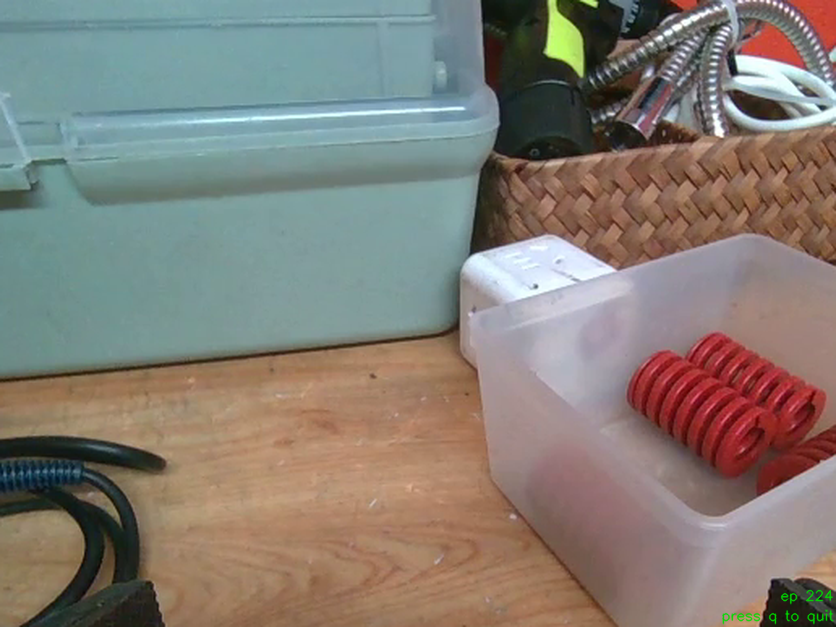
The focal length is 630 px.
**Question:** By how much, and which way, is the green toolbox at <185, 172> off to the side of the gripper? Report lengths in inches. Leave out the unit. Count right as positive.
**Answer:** -4.2

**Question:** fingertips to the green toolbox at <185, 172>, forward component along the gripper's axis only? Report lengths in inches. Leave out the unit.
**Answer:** 7.2

